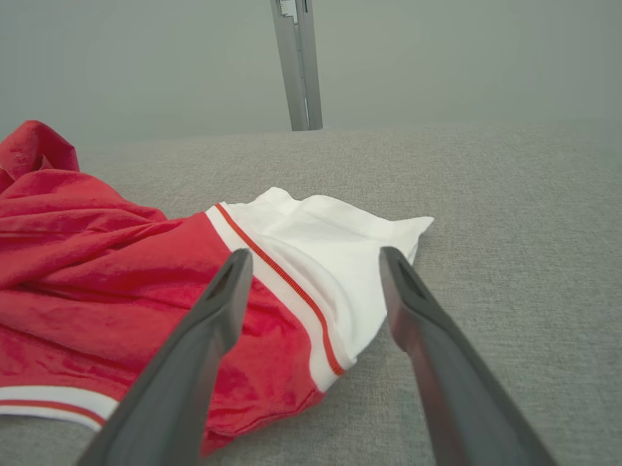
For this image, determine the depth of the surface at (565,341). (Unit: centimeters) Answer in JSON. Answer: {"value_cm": 15.8}
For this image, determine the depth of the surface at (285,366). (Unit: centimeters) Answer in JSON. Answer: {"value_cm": 14.4}
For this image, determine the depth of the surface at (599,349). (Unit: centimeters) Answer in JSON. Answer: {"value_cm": 15.3}
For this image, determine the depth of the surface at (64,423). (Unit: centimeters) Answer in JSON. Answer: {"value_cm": 15.3}
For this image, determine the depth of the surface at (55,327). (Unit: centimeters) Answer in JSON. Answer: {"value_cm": 16.4}
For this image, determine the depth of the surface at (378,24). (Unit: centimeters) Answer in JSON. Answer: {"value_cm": 54.1}
